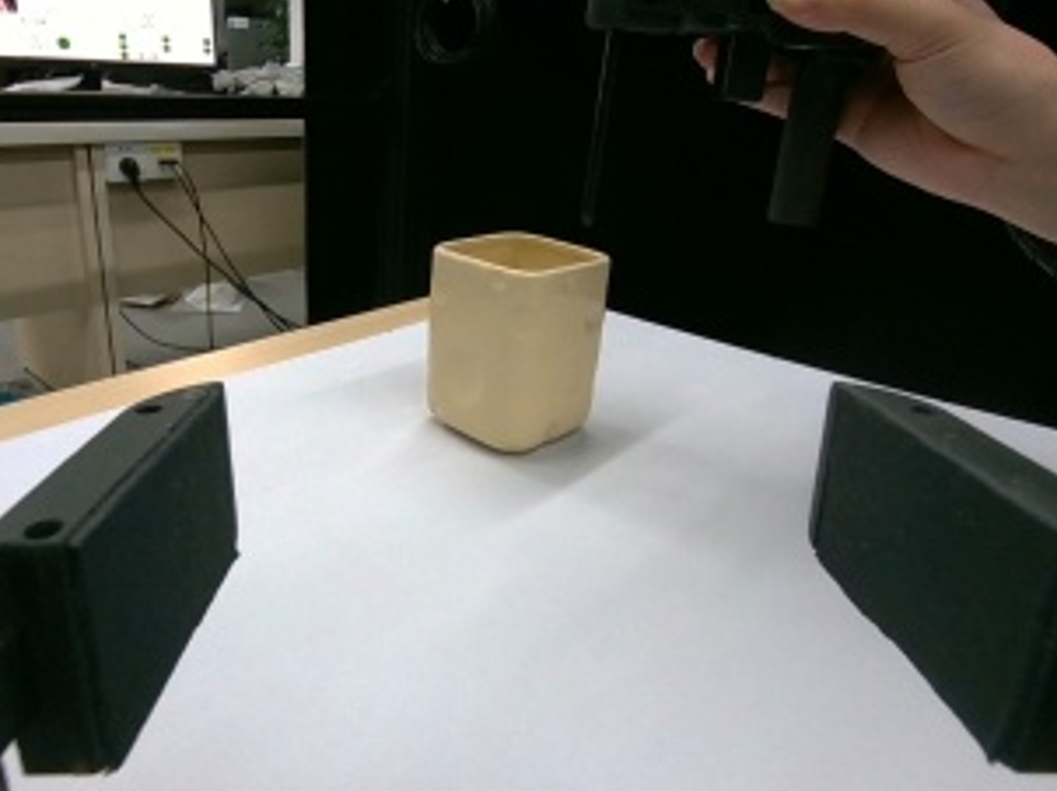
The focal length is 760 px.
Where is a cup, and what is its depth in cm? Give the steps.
Position in the image: (516, 341)
Edge pixels: (429, 335), (600, 349)
Size in pixels = sqrt((600 - 429)^2 + (349 - 335)^2) = 172 px
Actual size: about 10.0 cm
Depth = focal length * actual size / size in pixels = 760 * 10.0 / 172 = 44.2 cm
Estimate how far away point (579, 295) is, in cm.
41.5
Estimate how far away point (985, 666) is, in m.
0.07
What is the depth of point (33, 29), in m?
1.68
